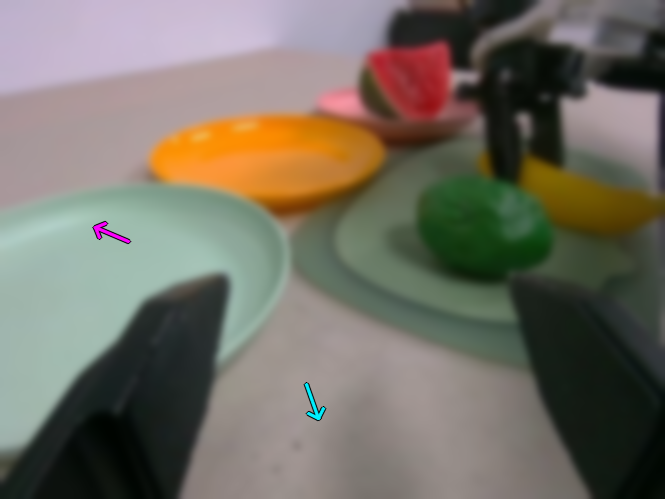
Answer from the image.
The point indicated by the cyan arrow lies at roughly 6.0 in from the camera.
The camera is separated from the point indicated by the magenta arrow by 10.1 in.
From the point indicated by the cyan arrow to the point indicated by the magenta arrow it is 7.7 in.
